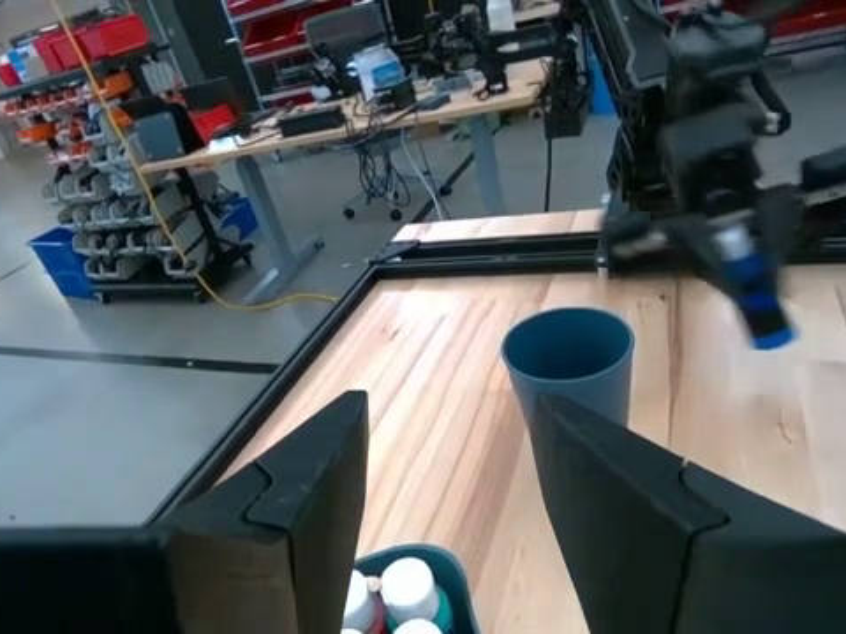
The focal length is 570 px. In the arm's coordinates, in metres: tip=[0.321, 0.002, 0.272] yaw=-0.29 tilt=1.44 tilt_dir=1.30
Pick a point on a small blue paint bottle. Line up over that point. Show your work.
Small blue paint bottle: pixel (751, 302)
Going straight down, the gripper lands: below the image
Error right in the image ≈ 0.215 m
Error up in the image ≈ 0.282 m
Image right, in the arm's axes = (cos(yaw), sin(yaw)) = (cos(-0.29), sin(-0.29)) = (0.958, -0.286)
Image up, in the arm's axes = (-sin(yaw), cos(yaw)) = (0.286, 0.958)
Move = error right × image right + error up × image up = 0.215 × (0.958, -0.286) + 0.282 × (0.286, 0.958) = (0.287, 0.209) m
Goal = tip + move = (0.321, 0.002) + (0.287, 0.209) = (0.608, 0.211) m
Length of the move = √(0.287² + 0.209²) = 0.355 m
Already lined up (within 0.02 m)? 0.355 ≥ 0.02, so no
